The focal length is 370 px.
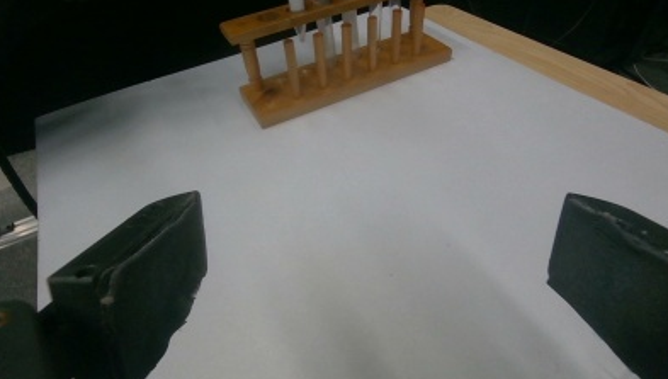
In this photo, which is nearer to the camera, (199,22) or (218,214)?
(218,214)

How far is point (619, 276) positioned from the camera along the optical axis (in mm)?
69

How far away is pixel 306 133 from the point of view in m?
0.360

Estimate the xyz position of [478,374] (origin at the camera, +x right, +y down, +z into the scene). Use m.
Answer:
(0.079, 0.101, 0.200)

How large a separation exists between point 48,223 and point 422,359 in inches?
12.15

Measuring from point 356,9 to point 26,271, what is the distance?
1.253 m

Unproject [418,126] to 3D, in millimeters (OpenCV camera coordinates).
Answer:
(82, -61, 354)

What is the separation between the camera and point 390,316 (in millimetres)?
227

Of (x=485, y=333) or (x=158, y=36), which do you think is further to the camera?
(x=158, y=36)

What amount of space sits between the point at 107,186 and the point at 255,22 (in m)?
0.201

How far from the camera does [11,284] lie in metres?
1.072

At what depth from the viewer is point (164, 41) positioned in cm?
49.7

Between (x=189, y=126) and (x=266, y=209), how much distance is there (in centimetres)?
15.4

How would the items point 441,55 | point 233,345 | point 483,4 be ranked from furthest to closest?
point 483,4
point 441,55
point 233,345

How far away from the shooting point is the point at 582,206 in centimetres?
7.7

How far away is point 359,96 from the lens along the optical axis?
397 millimetres

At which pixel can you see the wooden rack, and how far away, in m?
[345, 63], 0.384 m

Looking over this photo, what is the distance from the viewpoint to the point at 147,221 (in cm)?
7.2
